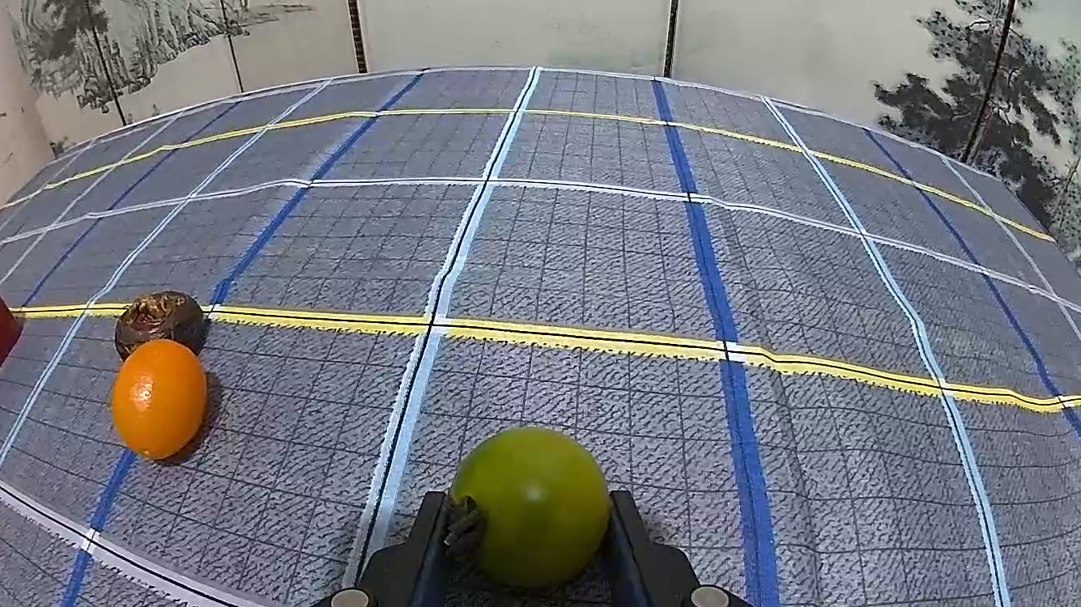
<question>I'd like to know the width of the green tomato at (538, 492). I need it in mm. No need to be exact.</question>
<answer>~27 millimetres</answer>
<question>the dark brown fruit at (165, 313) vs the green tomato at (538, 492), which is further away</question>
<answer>the dark brown fruit</answer>
